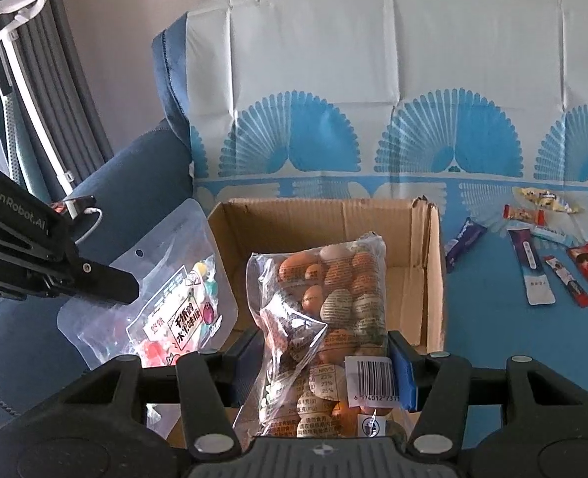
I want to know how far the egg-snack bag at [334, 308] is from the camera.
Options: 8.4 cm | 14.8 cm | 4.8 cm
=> 14.8 cm
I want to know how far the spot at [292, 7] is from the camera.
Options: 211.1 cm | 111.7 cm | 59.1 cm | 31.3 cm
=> 59.1 cm
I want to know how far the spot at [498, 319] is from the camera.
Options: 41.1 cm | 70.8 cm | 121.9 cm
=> 41.1 cm
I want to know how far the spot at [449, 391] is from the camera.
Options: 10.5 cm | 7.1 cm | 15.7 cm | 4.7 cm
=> 7.1 cm
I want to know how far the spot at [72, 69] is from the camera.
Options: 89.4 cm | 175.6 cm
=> 89.4 cm
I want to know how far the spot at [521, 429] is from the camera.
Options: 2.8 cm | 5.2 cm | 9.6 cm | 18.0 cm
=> 5.2 cm
